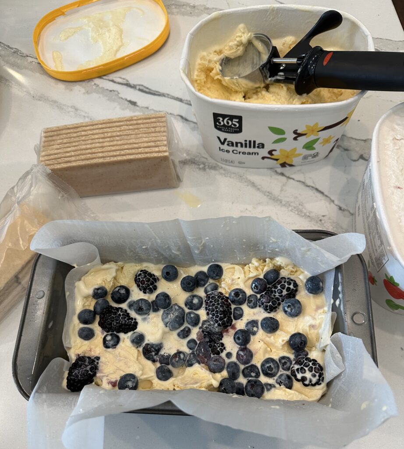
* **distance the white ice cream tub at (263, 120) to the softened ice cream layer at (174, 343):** 18.8 cm
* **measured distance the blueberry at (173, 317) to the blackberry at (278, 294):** 8.3 cm
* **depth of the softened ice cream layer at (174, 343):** 46.4 cm
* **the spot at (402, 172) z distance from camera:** 43.0 cm
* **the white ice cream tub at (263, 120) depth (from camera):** 47.3 cm
